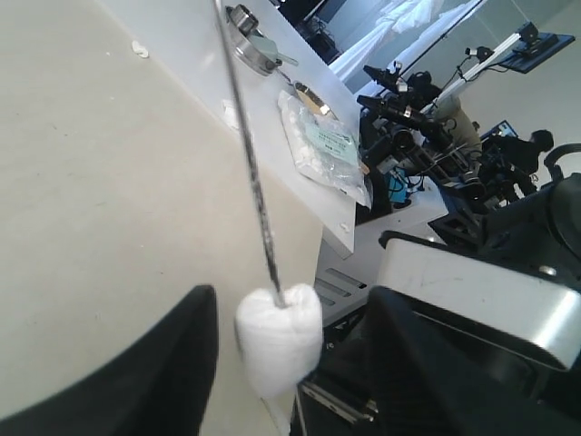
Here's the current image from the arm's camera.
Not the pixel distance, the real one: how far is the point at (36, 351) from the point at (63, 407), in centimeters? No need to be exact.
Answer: 30 centimeters.
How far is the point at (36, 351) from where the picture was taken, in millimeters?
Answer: 314 millimeters.
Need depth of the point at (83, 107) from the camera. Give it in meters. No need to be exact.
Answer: 0.54 meters.
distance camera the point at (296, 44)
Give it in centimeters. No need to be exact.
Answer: 188 centimeters.
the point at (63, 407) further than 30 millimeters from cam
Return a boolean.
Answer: True
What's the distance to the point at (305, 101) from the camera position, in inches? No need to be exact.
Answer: 47 inches.
